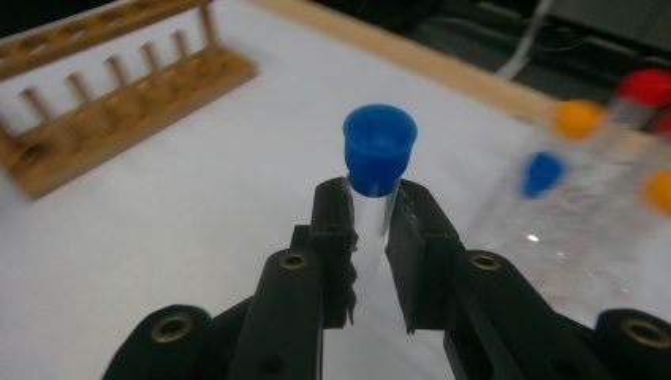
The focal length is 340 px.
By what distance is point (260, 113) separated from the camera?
35.0cm

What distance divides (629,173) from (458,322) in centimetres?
19.5

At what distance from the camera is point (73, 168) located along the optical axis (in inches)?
11.04

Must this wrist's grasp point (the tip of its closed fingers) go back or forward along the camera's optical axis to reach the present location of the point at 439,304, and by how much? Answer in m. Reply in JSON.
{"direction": "back", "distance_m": 0.033}

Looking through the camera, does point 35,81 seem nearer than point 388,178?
No

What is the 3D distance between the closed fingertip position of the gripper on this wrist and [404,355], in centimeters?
14.1

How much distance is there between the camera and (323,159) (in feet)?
1.029

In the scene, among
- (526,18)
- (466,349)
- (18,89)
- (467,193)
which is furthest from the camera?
(526,18)

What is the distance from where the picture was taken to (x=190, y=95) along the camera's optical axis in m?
0.339

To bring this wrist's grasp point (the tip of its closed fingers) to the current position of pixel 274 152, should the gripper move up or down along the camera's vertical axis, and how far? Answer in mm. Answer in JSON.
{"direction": "up", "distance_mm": 43}

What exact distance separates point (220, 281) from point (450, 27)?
1.912 metres

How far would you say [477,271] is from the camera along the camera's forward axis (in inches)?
2.67

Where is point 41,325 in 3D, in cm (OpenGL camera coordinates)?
(-18.3, -8.4, -21.4)

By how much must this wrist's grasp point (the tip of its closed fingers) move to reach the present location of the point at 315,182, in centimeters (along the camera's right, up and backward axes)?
(-2.5, 1.5, -18.3)

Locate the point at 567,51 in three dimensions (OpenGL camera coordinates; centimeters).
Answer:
(111.8, 66.8, -163.3)

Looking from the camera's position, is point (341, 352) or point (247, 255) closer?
point (341, 352)

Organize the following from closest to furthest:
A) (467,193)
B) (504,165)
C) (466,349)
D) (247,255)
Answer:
(466,349) < (247,255) < (467,193) < (504,165)

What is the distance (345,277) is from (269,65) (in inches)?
14.71

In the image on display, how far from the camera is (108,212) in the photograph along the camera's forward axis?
0.267 m

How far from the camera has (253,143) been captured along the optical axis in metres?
0.322

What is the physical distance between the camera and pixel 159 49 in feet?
1.362

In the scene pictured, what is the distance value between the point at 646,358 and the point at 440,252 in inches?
1.40

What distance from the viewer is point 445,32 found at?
68.59 inches

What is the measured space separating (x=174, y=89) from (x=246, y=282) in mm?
220

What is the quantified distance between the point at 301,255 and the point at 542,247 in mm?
165

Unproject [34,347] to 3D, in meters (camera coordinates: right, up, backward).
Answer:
(-0.181, -0.094, -0.206)

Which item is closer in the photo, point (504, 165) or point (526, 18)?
point (504, 165)
